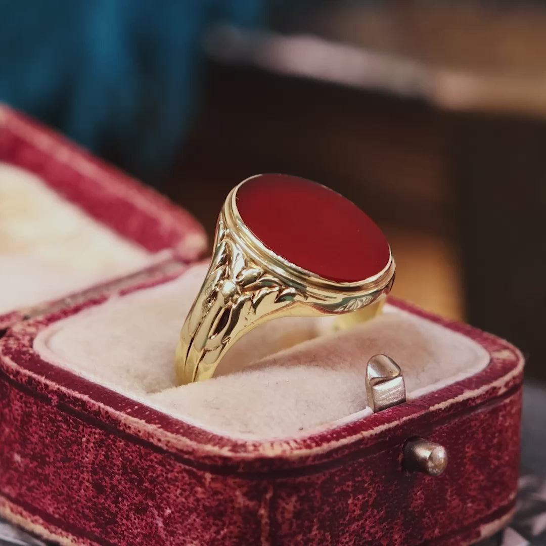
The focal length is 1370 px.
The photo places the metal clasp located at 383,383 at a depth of eleven centimetres.
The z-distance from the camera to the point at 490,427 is twelve centimetres.
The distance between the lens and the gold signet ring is eleven centimetres.
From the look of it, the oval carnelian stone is twelve centimetres from the camera.
